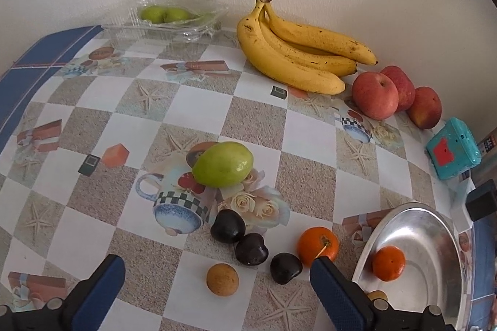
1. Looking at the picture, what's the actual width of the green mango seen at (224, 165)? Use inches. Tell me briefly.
Around 1.5 in, I'd say.
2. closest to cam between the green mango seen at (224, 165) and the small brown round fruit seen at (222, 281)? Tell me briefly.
That would be the small brown round fruit.
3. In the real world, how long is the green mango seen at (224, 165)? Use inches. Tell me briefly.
I make the green mango seen at (224, 165) about 2.1 in.
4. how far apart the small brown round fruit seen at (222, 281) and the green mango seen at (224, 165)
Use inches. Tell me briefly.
The distance is about 3.7 in.
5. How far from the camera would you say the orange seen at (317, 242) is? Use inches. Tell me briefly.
Somewhere near 6.5 in.
